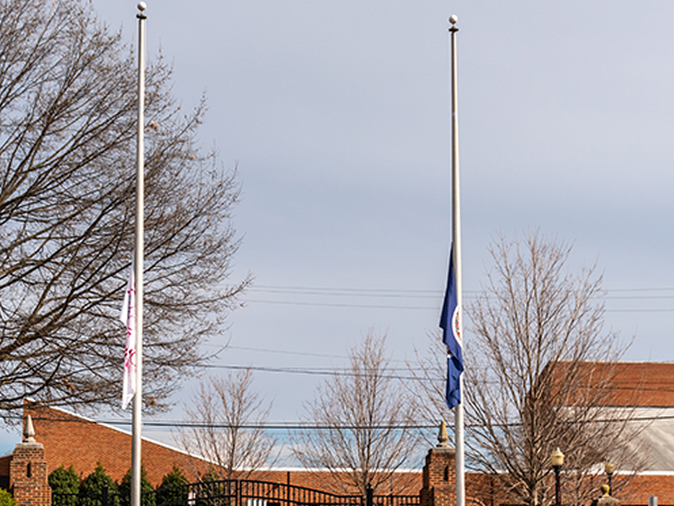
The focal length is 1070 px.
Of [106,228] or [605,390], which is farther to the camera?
[605,390]

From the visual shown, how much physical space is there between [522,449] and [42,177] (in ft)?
49.2

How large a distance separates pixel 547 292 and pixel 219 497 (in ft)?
37.1

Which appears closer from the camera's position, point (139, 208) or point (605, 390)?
point (139, 208)

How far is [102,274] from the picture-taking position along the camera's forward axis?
82.0 ft

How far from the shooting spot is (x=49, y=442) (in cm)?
4930

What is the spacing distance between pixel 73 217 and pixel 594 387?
1551cm

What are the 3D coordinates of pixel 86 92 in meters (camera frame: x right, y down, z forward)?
(-6.03, -3.84, 25.56)

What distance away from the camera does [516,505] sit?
33176mm

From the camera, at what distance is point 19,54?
25120 millimetres

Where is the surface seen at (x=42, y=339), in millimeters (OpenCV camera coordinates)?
(-6949, 2049, 24982)

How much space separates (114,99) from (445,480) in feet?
39.1

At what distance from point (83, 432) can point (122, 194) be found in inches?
1084

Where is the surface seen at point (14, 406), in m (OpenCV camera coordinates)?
(-7.62, 3.62, 24.92)

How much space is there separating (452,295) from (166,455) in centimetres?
3450

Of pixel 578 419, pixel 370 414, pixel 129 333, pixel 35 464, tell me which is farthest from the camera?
pixel 370 414

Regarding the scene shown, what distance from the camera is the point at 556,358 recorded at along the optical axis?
3012 centimetres

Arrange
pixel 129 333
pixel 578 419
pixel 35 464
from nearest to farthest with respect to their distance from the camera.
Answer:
pixel 129 333, pixel 35 464, pixel 578 419

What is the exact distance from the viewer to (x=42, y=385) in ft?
80.8

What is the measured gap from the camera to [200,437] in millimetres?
48574

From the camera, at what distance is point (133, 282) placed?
54.4ft

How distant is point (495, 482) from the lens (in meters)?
33.3

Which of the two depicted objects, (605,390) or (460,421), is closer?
(460,421)
